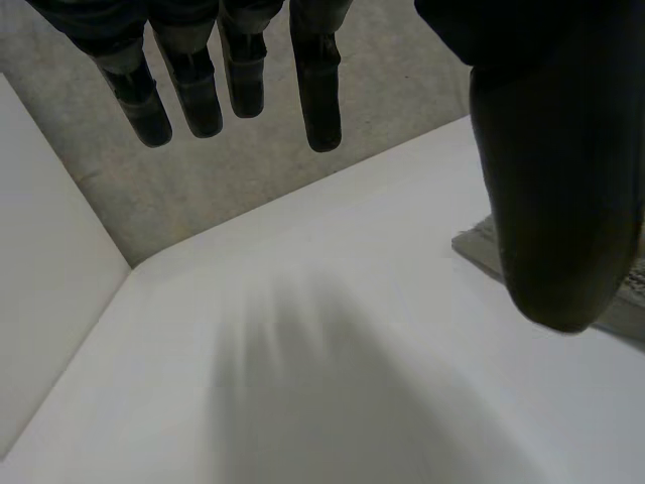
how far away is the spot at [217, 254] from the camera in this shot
Its depth is about 0.475 m.

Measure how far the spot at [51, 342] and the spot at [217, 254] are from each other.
Looks like 0.185 m.

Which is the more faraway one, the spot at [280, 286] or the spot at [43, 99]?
Farther: the spot at [43, 99]

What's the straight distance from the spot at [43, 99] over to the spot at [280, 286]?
That's roughly 0.426 m.

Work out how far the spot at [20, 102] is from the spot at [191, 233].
It comes to 0.266 m.

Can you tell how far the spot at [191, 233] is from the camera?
The depth is 0.591 m.

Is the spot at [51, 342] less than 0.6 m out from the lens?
yep

